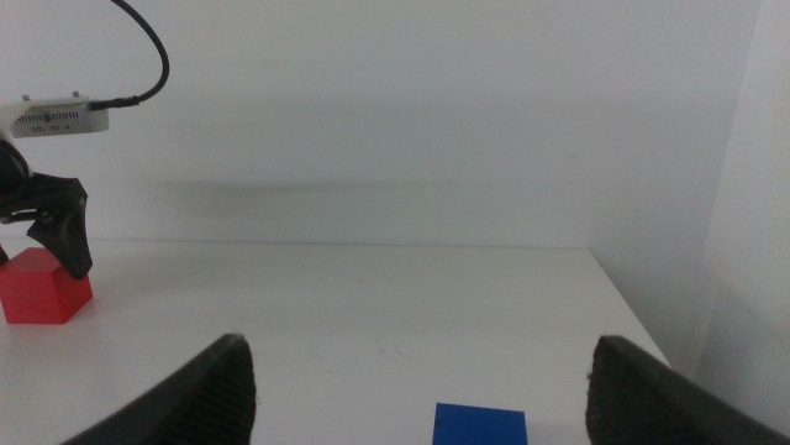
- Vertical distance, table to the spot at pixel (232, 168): 93 mm.
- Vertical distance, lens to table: 261 mm.
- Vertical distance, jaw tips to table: 188 mm.
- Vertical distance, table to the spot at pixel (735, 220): 53 mm.
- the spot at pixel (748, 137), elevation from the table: 139 mm.
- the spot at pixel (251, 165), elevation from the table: 97 mm.
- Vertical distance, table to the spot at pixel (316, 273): 0 mm.
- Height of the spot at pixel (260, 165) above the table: 97 mm.
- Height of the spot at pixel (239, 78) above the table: 193 mm.
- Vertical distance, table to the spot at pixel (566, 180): 83 mm.
